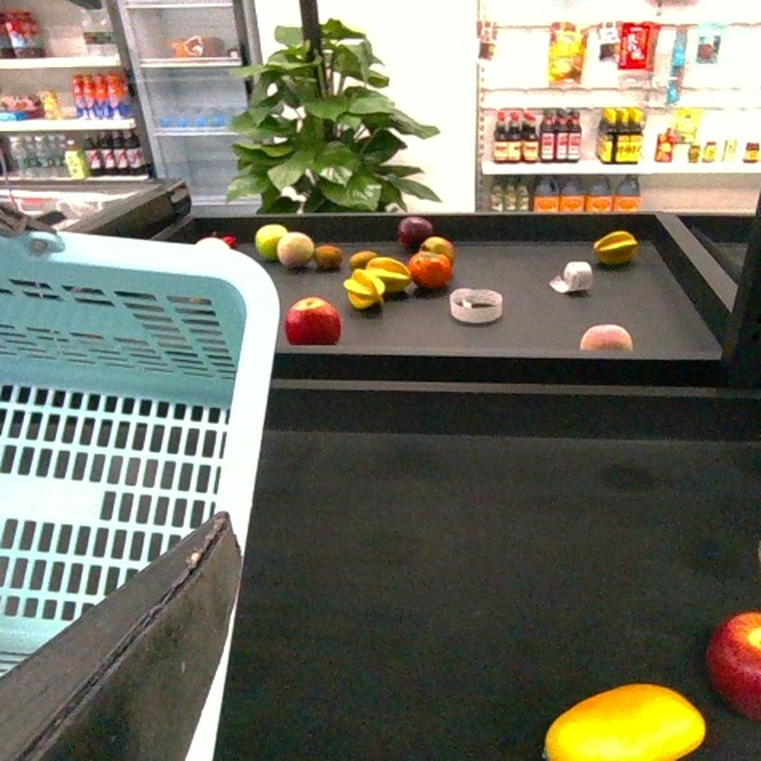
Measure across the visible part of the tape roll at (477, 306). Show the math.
Actual span: about 9.5 cm
Edges: (450, 306), (502, 306)
Span in pixels = 502 - 450 = 52 px
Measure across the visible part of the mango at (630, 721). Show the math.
Actual span: about 11.3 cm
Edges: (553, 721), (704, 721)
Span in pixels = 704 - 553 = 151 px
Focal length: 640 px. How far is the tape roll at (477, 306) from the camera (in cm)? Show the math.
Distance from the camera = focal length * actual span / span in pixels = 640 * 9.5 / 52 = 116.9 cm
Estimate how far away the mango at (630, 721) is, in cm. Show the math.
Distance from the camera = focal length * actual span / span in pixels = 640 * 11.3 / 151 = 47.9 cm
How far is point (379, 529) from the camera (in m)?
0.703
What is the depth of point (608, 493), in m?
0.747
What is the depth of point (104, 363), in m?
0.437
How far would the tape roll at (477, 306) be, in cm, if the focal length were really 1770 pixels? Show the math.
Distance from the camera = focal length * actual span / span in pixels = 1770 * 9.5 / 52 = 323.4 cm
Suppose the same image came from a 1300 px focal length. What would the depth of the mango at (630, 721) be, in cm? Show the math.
Distance from the camera = focal length * actual span / span in pixels = 1300 * 11.3 / 151 = 97.3 cm
